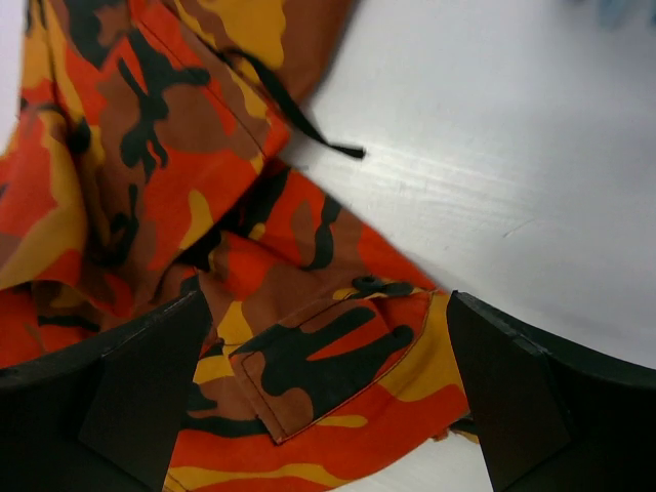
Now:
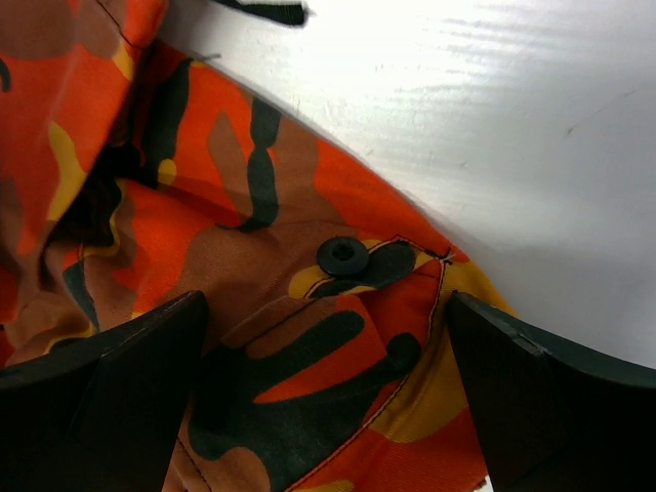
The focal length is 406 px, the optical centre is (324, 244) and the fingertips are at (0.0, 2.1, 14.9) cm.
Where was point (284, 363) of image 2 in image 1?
[325, 335]
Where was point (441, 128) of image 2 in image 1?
[434, 226]
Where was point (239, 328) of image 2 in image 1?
[295, 314]
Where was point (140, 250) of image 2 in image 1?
[231, 272]
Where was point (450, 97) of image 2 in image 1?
[441, 209]
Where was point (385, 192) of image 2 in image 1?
[398, 257]
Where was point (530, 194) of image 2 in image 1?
[482, 268]
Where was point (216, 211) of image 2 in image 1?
[287, 257]
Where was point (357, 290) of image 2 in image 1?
[374, 296]
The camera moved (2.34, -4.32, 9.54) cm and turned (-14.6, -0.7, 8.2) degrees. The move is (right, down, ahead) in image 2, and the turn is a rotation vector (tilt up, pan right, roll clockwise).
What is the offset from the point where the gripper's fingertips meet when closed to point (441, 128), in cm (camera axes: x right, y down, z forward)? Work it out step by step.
Match in image 1: (434, 226)
Lens distortion: small
Corrected for the turn = (434, 226) rotated by (14.6, 0.7, -8.2) degrees = (433, 102)
Shift in y = 102 − 128 = -26 px
Pixels from centre = 102 − 244 = -142 px
Depth = (focal length × move down − pixels from centre × move ahead) ÷ shift = (406 × (-4.32) − (-142) × 9.54) ÷ (-26) = (-1753.92 − (-1354.68)) ÷ (-26) = -399.24 ÷ (-26) = 15.4 cm
Right of the camera = (x − centre x) × depth ÷ focal length = (441 − 324) × 15.4 ÷ 406 = 4.4 cm
Down from the camera = (y − centre y) × depth ÷ focal length = (128 − 244) × 15.4 ÷ 406 = -4.4 cm
Offset = (right, down, depth) − fingertips = (4.4, -4.4, 15.4) − (0.0, 2.1, 14.9) = (4.4, -6.5, 0.5) cm
Would closing now pinch that exact spot? no
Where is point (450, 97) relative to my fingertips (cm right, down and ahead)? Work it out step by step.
Match in image 1: (441, 209)
Lens distortion: small
Corrected for the turn = (441, 209) rotated by (14.6, 0.7, -8.2) degrees = (440, 82)
Shift in y = 82 − 97 = -15 px
Pixels from centre = 82 − 244 = -162 px
Depth = (focal length × move down − pixels from centre × move ahead) ÷ shift = (406 × (-4.32) − (-162) × 9.54) ÷ (-15) = (-1753.92 − (-1545.48)) ÷ (-15) = -208.44 ÷ (-15) = 13.9 cm
Right of the camera = (x − centre x) × depth ÷ focal length = (450 − 324) × 13.9 ÷ 406 = 4.3 cm
Down from the camera = (y − centre y) × depth ÷ focal length = (97 − 244) × 13.9 ÷ 406 = -5.0 cm
Offset = (right, down, depth) − fingertips = (4.3, -5.0, 13.9) − (0.0, 2.1, 14.9) = (4.3, -7.1, -1.0) cm
Would closing now pinch that exact spot? no
